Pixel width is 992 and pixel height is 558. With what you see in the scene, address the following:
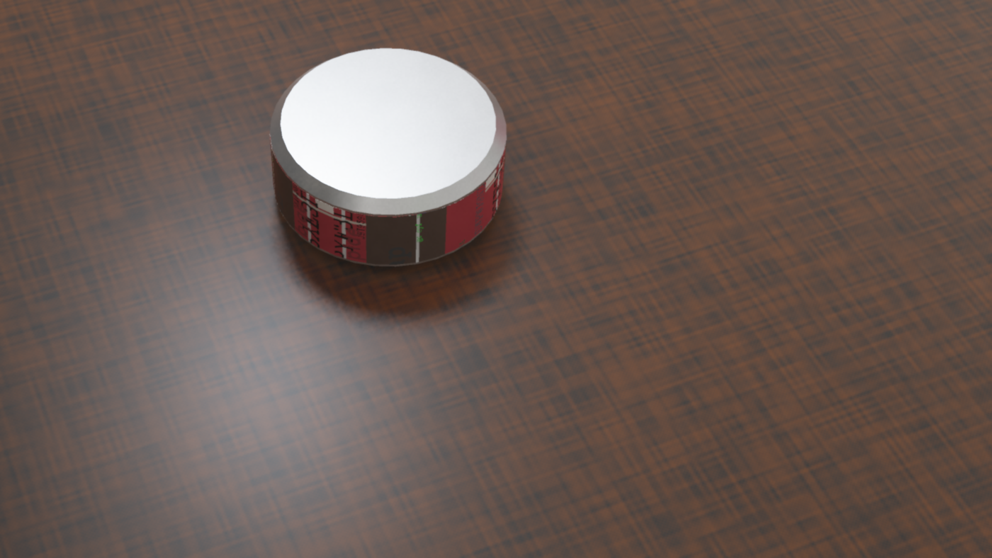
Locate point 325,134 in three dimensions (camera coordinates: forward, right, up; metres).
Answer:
(0.627, -0.060, 0.051)

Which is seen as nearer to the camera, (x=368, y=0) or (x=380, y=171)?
(x=380, y=171)

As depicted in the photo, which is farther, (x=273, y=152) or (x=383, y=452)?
(x=273, y=152)

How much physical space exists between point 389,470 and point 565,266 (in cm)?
10.9

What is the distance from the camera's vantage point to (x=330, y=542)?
55.7 centimetres

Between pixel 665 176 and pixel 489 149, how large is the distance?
8.1 cm

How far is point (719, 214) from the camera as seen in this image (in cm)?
65.8

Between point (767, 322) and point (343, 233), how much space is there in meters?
0.153

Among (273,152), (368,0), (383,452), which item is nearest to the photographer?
(383,452)

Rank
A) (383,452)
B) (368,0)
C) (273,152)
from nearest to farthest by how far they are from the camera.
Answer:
(383,452), (273,152), (368,0)

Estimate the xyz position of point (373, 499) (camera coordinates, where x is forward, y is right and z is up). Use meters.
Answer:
(0.568, -0.039, -0.071)

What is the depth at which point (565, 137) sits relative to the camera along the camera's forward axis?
2.235 feet

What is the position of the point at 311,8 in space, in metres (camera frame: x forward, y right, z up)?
(0.724, -0.076, 0.111)

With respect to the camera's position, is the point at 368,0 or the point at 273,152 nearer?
the point at 273,152

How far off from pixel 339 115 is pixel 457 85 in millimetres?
46

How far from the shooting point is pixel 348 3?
727mm

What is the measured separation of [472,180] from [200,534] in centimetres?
15.6

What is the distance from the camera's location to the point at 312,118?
2.072 ft

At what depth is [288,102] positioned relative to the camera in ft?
2.088

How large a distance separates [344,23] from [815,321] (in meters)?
0.231

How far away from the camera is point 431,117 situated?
63.5cm

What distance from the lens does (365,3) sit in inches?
28.63

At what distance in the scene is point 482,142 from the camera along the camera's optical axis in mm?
628
